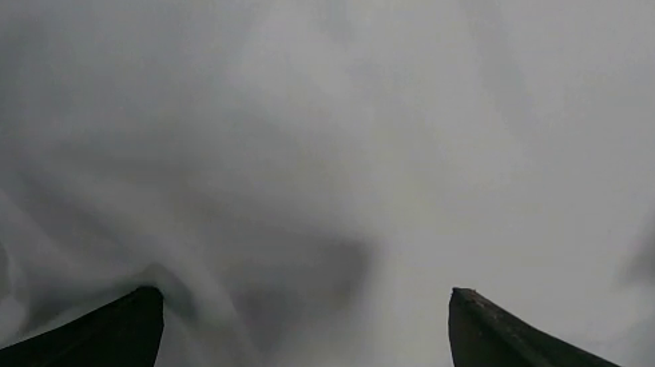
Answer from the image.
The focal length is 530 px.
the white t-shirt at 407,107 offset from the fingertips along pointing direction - 5.0 cm.
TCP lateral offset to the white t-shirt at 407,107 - Right by 3.2 cm.
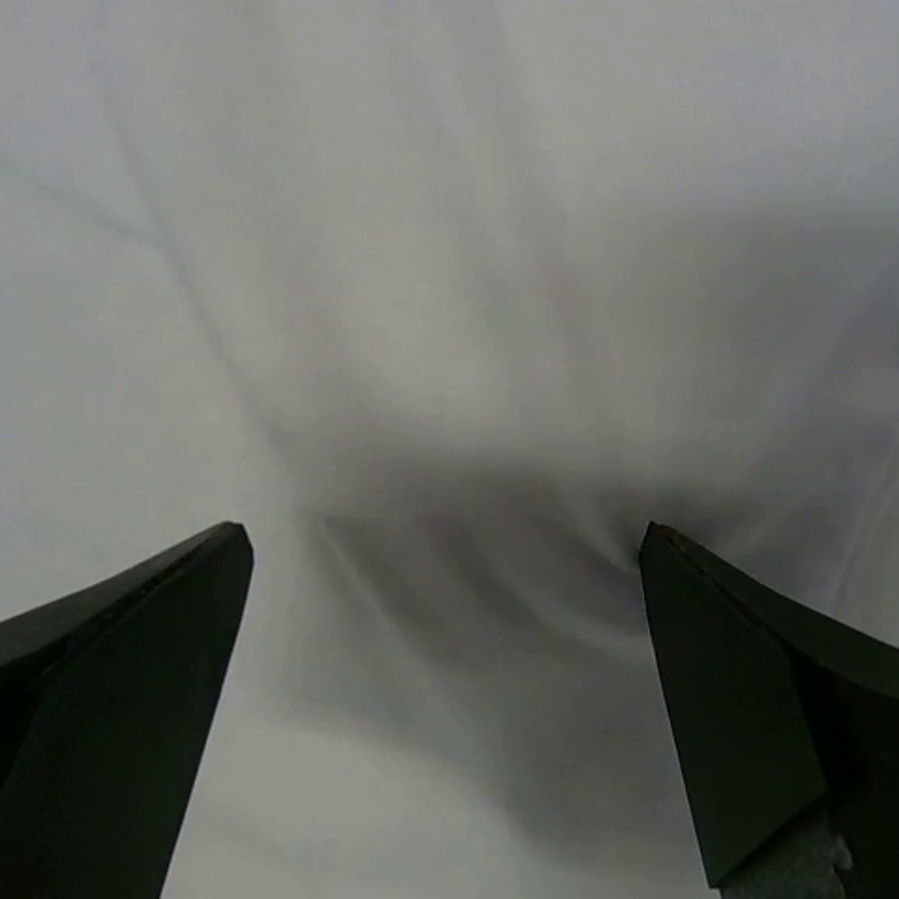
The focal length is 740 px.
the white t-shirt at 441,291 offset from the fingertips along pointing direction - 3.8 cm.
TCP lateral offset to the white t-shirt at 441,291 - Left by 0.1 cm.
